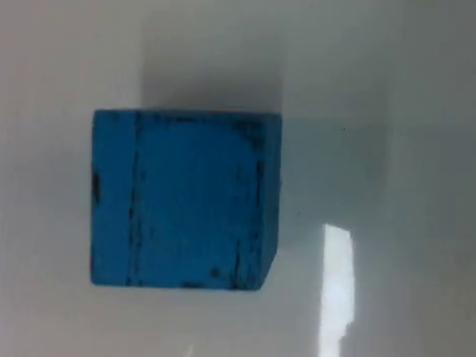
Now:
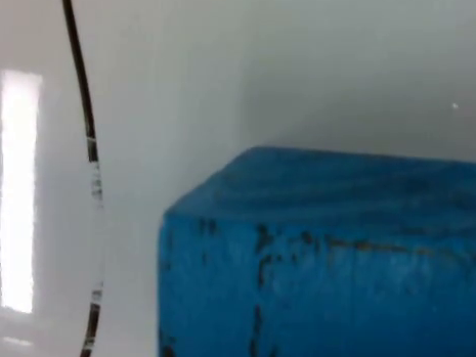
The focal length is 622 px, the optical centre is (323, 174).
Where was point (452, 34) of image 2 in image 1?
[170, 57]
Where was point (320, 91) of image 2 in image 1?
[107, 92]
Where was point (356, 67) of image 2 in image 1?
[124, 78]
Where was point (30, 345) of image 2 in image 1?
out of view
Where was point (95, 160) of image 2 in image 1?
out of view
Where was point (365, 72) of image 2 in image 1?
[129, 80]
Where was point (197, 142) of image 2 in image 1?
[42, 127]
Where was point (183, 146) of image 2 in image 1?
[34, 130]
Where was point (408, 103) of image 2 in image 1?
[153, 95]
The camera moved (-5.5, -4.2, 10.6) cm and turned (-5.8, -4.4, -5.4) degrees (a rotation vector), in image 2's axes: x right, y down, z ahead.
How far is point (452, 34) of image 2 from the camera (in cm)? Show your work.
Same point in image 1: (170, 57)
Lens distortion: small
With the camera's turn undone = (170, 57) rotated by (5.8, 4.4, 5.4) degrees = (231, -19)
Shift in x = 231 - 452 = -221 px
Pixels from centre = 231 - 323 = -92 px
Depth = (focal length * move right - pixels from centre * move ahead) / shift = (622 * (-5.5) - (-92) * 10.6) / (-221) = (-3421 - (-975.2)) / (-221) = -2445.8 / (-221) = 11.1 cm
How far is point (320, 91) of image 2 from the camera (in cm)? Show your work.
Same point in image 1: (107, 92)
Lens distortion: small
With the camera's turn undone = (107, 92) rotated by (5.8, 4.4, 5.4) degrees = (167, 12)
Shift in x = 167 - 320 = -153 px
Pixels from centre = 167 - 323 = -156 px
Depth = (focal length * move right - pixels from centre * move ahead) / shift = (622 * (-5.5) - (-156) * 10.6) / (-153) = (-3421 - (-1653.6)) / (-153) = -1767.4 / (-153) = 11.6 cm
